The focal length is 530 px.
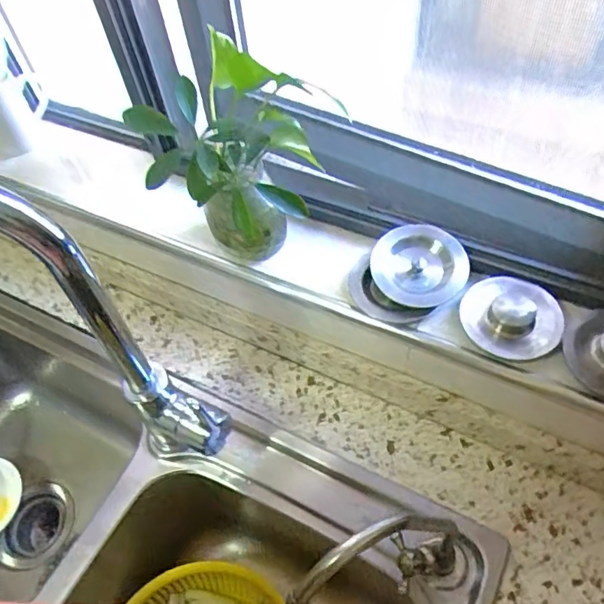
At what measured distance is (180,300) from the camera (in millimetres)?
619

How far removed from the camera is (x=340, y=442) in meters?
0.531

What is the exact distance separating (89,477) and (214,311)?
0.348m

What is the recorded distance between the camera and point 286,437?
54.3 cm

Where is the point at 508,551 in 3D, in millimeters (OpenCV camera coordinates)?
(179, 216, 460)

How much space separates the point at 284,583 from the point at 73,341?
37.6 centimetres

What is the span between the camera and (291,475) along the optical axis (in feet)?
1.717

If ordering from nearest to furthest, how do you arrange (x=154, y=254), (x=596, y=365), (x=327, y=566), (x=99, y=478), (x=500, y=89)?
(x=327, y=566) → (x=596, y=365) → (x=154, y=254) → (x=99, y=478) → (x=500, y=89)

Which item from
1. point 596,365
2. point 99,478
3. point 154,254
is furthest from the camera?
point 99,478

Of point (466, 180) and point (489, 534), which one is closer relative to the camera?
point (489, 534)

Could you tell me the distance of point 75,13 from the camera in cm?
61.4

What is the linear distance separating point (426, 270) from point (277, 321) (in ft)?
0.565

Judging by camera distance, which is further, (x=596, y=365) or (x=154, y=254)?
(x=154, y=254)

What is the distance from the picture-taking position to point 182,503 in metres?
0.617

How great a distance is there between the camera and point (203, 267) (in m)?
0.560

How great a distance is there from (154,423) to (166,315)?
183mm

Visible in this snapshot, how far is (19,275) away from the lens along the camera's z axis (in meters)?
0.691

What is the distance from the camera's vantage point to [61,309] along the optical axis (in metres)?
0.652

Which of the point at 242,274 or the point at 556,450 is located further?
the point at 242,274

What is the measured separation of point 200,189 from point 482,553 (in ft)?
1.306

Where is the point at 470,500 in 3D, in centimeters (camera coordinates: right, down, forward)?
(15.6, 18.3, 49.0)

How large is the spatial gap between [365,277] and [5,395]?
1.893 ft

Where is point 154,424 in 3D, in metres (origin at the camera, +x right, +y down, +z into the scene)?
(-0.135, 0.112, 0.487)
